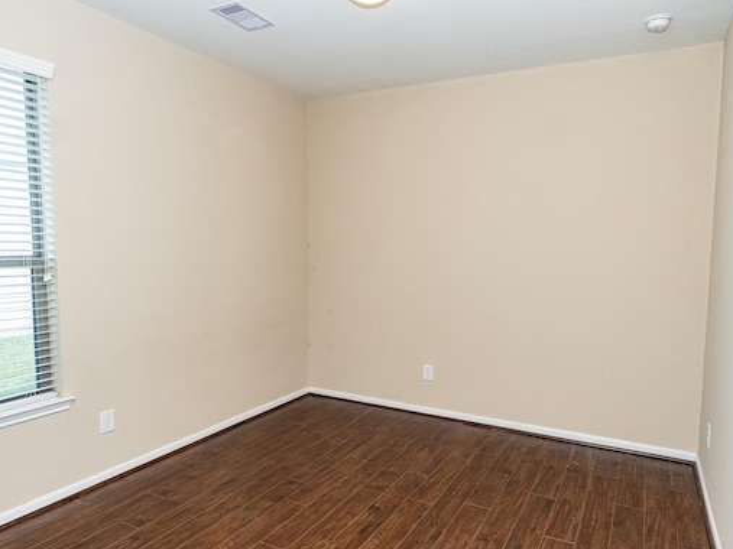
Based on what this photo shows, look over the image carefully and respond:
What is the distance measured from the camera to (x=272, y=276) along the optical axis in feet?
13.3

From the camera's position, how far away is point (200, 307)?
3.43 metres

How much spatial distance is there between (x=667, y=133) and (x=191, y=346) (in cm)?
333

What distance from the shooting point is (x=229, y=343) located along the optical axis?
3675mm

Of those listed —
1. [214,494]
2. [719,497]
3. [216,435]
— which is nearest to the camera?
[719,497]

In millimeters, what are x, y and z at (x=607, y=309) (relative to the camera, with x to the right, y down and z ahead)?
(1613, 238, 3294)

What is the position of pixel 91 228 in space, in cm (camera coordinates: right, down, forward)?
(-148, -24, 276)

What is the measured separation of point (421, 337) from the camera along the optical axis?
3.99m

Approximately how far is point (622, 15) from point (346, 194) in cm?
233

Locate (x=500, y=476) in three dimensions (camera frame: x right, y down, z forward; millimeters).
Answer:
(795, 1192, 2919)

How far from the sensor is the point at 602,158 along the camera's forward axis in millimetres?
3261

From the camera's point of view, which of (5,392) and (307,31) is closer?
(5,392)

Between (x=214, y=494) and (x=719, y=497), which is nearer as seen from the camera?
(x=719, y=497)

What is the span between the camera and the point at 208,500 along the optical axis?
8.70 ft

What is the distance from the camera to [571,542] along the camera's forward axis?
226cm

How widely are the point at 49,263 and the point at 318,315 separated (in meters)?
2.25

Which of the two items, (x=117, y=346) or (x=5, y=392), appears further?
(x=117, y=346)

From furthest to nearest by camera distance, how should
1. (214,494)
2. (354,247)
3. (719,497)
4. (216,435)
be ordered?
(354,247) > (216,435) > (214,494) > (719,497)

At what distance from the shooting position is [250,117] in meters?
3.78

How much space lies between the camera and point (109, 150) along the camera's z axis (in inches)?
112

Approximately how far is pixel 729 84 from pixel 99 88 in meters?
3.37

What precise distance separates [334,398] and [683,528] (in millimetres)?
2733

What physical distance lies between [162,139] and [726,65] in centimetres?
330
